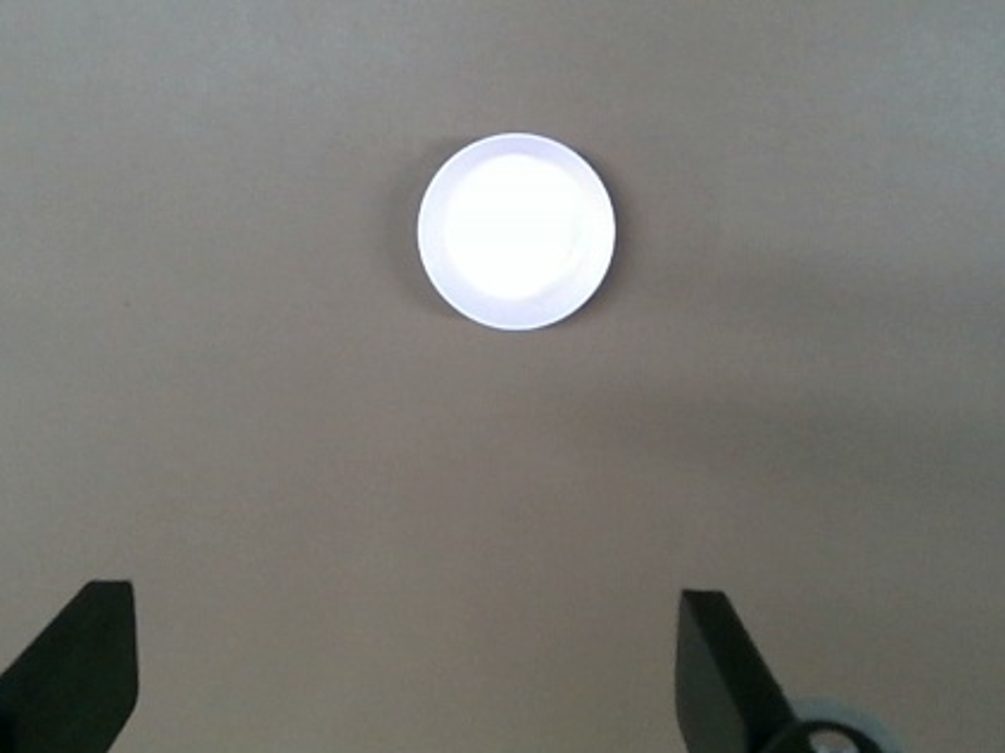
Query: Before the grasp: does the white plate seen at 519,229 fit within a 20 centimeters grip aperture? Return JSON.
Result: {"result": true}
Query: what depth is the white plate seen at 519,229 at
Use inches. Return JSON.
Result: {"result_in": 23.3}
